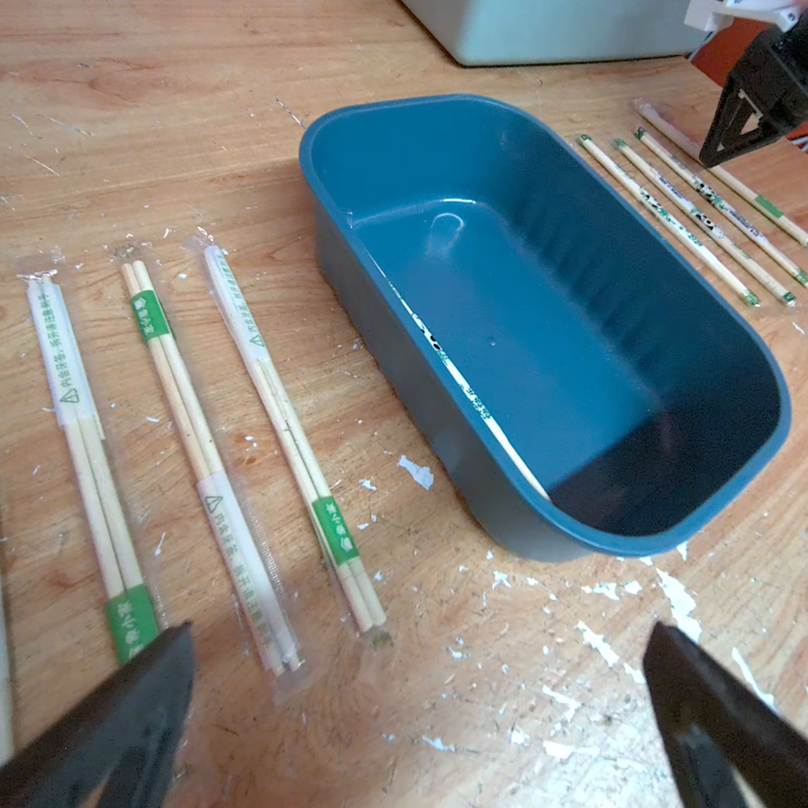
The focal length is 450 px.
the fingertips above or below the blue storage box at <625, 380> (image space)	below
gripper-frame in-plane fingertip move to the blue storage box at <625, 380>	right by 127 millimeters, then down by 28 millimeters
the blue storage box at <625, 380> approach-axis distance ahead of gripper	183 millimeters
